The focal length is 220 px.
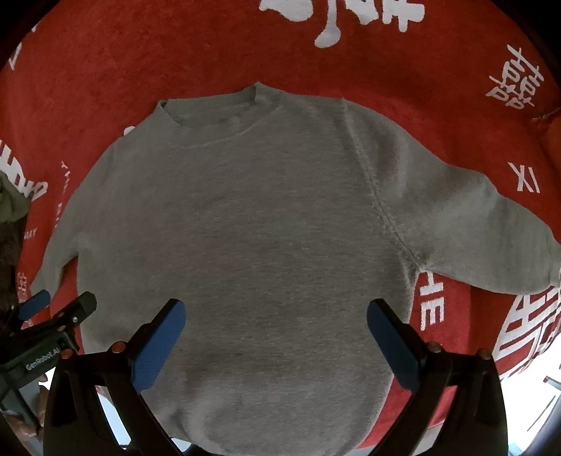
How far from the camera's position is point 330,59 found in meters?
0.17

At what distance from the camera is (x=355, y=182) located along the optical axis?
0.17 m

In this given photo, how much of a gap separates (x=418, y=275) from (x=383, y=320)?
0.304 feet

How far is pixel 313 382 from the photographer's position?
14.8 centimetres

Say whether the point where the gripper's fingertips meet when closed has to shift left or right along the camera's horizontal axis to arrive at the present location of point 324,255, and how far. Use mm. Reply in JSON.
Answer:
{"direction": "right", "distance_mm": 36}

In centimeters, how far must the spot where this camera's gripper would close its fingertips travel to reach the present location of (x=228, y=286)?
5.8

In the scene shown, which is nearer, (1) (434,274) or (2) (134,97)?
(1) (434,274)

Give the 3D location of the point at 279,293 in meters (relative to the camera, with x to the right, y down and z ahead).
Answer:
(0.003, 0.042, 0.164)

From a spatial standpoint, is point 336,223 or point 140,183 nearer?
point 336,223

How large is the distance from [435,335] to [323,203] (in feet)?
0.55

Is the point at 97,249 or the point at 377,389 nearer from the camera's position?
the point at 377,389

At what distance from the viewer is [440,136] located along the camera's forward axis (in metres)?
0.19

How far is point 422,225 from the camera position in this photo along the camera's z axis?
156 mm

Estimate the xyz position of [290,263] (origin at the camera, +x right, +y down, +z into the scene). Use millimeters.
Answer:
(11, 19, 168)

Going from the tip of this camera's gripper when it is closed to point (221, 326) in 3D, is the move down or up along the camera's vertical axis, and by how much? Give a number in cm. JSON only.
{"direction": "down", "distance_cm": 3.5}

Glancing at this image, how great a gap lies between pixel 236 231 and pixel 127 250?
0.13 m

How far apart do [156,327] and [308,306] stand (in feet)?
0.37

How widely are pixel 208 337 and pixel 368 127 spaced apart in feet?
0.80

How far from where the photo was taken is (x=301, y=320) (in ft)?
0.52

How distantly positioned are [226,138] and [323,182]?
110 millimetres

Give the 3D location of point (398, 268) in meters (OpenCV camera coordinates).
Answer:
(0.097, 0.023, 0.152)

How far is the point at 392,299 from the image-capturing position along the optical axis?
0.492ft

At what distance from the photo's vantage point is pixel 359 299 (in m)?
0.15

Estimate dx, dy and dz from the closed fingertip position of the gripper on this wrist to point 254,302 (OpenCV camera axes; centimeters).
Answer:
(-1.9, 1.3, 3.6)

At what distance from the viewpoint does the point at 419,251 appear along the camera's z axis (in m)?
0.15
